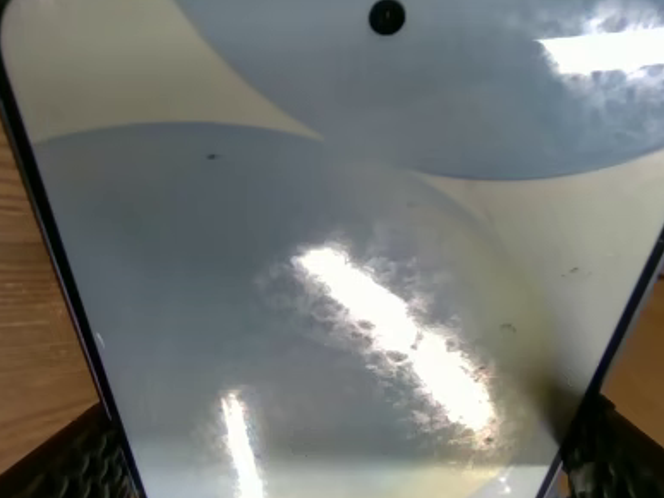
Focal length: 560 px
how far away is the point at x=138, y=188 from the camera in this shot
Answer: 65 millimeters
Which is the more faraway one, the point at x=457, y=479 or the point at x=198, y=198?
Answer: the point at x=457, y=479
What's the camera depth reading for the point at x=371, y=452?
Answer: 94 millimeters
